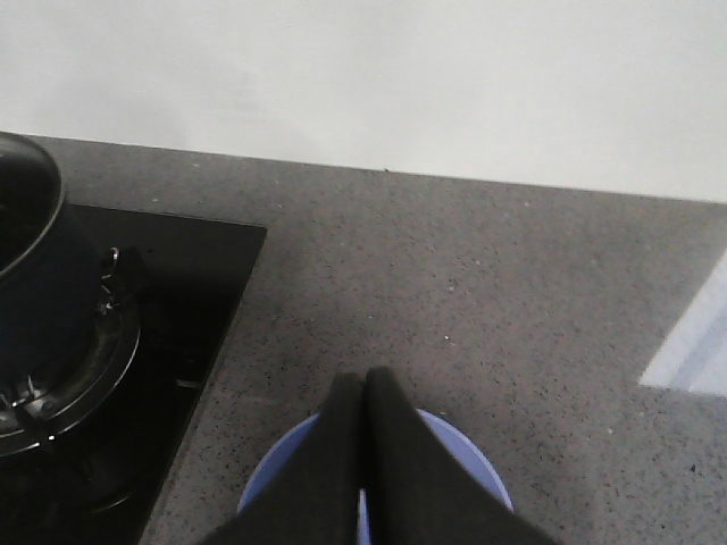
Prompt: How distant is the surface at column 331, row 395 from the surface at column 314, row 201? Use a full sentence.
Response: Measured point to point, the surface at column 314, row 201 and the surface at column 331, row 395 are 47.9 cm apart.

Prompt: dist the surface at column 314, row 411 to the surface at column 468, row 344? Use a full sentence.
Response: The Euclidean distance from the surface at column 314, row 411 to the surface at column 468, row 344 measures 13.6 cm.

Prompt: How far from the camera would you say the surface at column 331, row 395 is? Use a full sentence.
Response: The distance from the camera to the surface at column 331, row 395 is 10.1 cm.

Prompt: Estimate how far from the lens the surface at column 401, row 271 is. Use a full sentence.
Response: In camera coordinates, the surface at column 401, row 271 has a depth of 50.7 cm.

Prompt: Is the camera more than 65 cm away from the surface at column 468, row 344? True or false?
Response: False

Prompt: How far do you reckon the surface at column 696, row 343 is from the surface at column 114, row 242? Use a full sentence.
Response: The direct distance between the surface at column 696, row 343 and the surface at column 114, row 242 works out to 51.8 cm.

Prompt: does the surface at column 696, row 343 exceed 19 cm in distance from the camera
True or false?
Response: True

